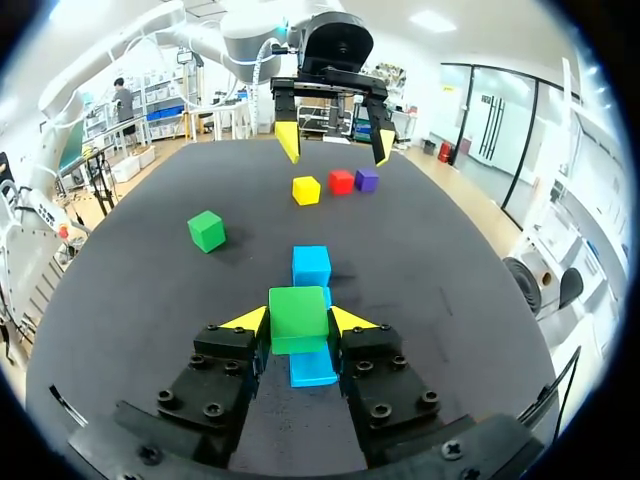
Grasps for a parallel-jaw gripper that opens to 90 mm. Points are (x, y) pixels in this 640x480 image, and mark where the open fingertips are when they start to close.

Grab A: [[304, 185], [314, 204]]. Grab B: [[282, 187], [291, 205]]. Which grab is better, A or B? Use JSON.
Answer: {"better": "A", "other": "slips"}

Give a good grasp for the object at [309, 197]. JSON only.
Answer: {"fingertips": [[285, 192], [325, 196]]}

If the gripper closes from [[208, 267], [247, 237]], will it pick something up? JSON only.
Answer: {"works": false, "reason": "misses"}

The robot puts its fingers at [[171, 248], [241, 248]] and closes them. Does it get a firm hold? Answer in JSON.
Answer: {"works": false, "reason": "slips"}

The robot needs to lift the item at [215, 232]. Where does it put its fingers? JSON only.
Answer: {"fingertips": [[177, 236], [243, 236]]}

